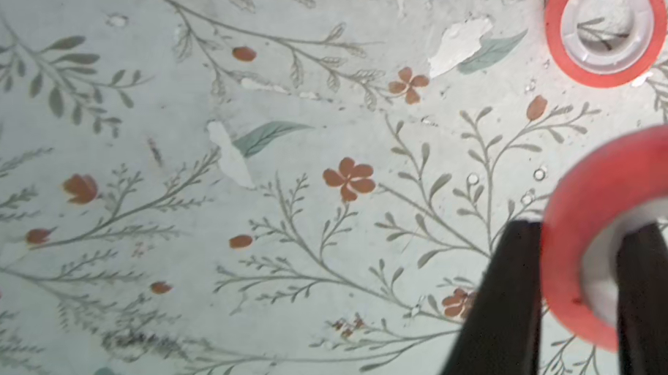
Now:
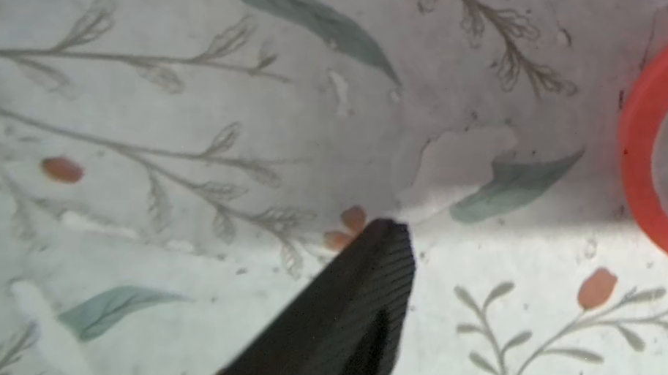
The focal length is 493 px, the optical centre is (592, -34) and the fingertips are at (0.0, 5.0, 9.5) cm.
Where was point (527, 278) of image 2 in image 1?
[499, 104]
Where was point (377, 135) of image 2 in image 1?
[418, 26]
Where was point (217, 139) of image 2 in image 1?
[332, 32]
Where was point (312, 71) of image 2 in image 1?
out of view
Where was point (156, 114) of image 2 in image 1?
[300, 20]
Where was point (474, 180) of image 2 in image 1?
[470, 49]
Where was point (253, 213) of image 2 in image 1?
[350, 73]
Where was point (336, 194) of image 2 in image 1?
[396, 60]
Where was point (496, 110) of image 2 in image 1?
[481, 10]
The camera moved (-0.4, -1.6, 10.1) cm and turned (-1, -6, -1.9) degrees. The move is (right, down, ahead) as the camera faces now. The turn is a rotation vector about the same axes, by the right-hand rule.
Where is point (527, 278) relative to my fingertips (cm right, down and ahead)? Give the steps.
In image 1: (499, 104)
Lens distortion: small
Without the rotation = (499, 104) rotated by (1, 6, 1.9) degrees = (548, 91)
Shift in y = 91 − 278 = -187 px
Pixels from centre = 91 − (-34) = 125 px
Depth = (focal length × move down − pixels from centre × move ahead) / shift = (493 × (-1.6) − 125 × 10.1) / (-187) = (-788.8 − 1262.5) / (-187) = -2051.3 / (-187) = 11.0 cm
Right of the camera ≈ -1.4 cm
Down from the camera ≈ 6.6 cm
From the fingertips = (right, down, depth) − fingertips = (-1.4, 6.6, 11.0) − (0.0, 5.0, 9.5) = (-1.4, 1.6, 1.5) cm
Between the fingers? no
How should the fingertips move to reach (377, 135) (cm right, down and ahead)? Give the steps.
In image 1: (418, 26)
Lens distortion: small
Without the rotation = (418, 26) rotated by (1, 6, 1.9) degrees = (473, 11)
Shift in y = 11 − 135 = -124 px
Pixels from centre = 11 − (-34) = 45 px
Depth = (focal length × move down − pixels from centre × move ahead) / shift = (493 × (-1.6) − 45 × 10.1) / (-124) = (-788.8 − 454.5) / (-124) = -1243.3 / (-124) = 10.0 cm
Right of the camera ≈ -4.4 cm
Down from the camera ≈ 3.2 cm
From the fingertips = (right, down, depth) − fingertips = (-4.4, 3.2, 10.0) − (0.0, 5.0, 9.5) = (-4.4, -1.8, 0.5) cm
Between the fingers? maybe
